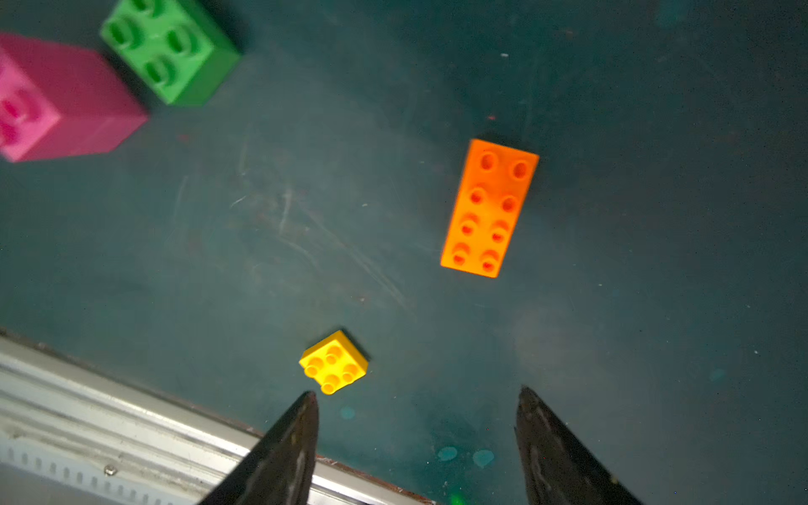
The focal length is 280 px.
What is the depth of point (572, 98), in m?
0.14
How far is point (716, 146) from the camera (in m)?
0.14
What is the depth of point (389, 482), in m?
0.24
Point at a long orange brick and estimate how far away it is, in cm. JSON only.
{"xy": [489, 207], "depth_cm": 14.2}
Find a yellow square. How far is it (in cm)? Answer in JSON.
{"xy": [333, 362], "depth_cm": 18.4}
